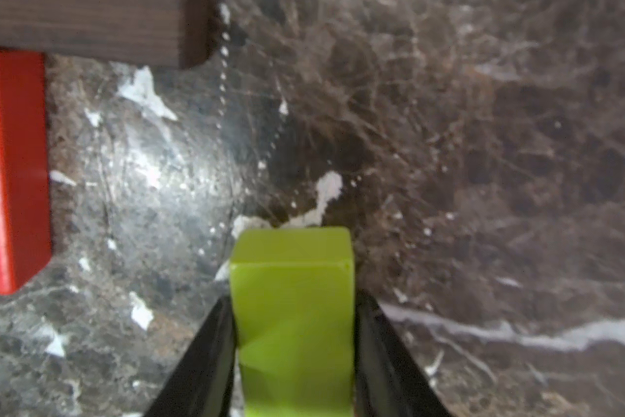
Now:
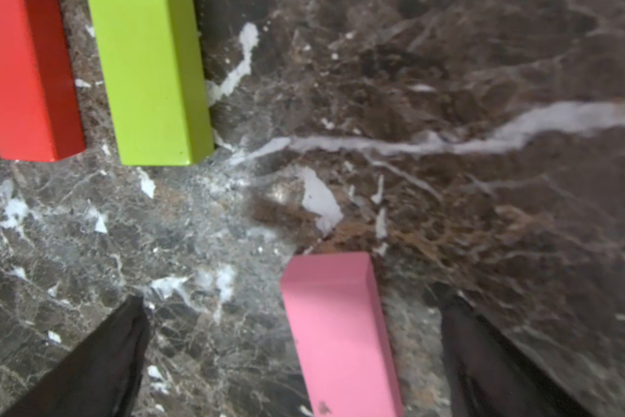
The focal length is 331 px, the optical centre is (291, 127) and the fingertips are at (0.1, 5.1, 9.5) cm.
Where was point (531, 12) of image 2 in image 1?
out of view
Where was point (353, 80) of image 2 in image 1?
[441, 259]
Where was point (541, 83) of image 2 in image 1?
[618, 301]
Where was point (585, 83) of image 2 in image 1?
out of view
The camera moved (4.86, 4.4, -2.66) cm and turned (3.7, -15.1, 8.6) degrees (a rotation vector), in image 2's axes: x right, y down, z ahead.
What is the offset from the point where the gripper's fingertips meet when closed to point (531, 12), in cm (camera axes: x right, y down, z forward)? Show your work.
Same point in image 1: out of view, so can't triangulate
Depth by eye ≈ 8.4 cm
Right of the camera ≈ 6.1 cm
Down from the camera ≈ -2.7 cm
From the fingertips = (right, down, depth) − fingertips = (6.1, -2.7, 8.4) − (0.1, 5.1, 9.5) = (6.0, -7.8, -1.1) cm
Would the fingertips close on that exact spot? no
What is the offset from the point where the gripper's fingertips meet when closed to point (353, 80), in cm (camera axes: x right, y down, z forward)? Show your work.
Same point in image 1: (441, 259)
Lens distortion: small
With the camera's turn undone = (441, 259) rotated by (-3.7, 15.1, -8.6) degrees = (596, 276)
Shift in x = 596 − 353 = 243 px
Pixels from centre = 596 − 291 = 305 px
Depth = (focal length × move right − pixels from centre × move ahead) ÷ shift = (331 × 4.86 − 305 × (-2.66)) ÷ 243 = (1608.66 − (-811.3)) ÷ 243 = 2419.96 ÷ 243 = 10.0 cm
Right of the camera = (x − centre x) × depth ÷ focal length = (353 − 291) × 10.0 ÷ 331 = 1.9 cm
Down from the camera = (y − centre y) × depth ÷ focal length = (80 − 127) × 10.0 ÷ 331 = -1.4 cm
From the fingertips = (right, down, depth) − fingertips = (1.9, -1.4, 10.0) − (0.1, 5.1, 9.5) = (1.8, -6.5, 0.5) cm
Would the fingertips close on that exact spot? no
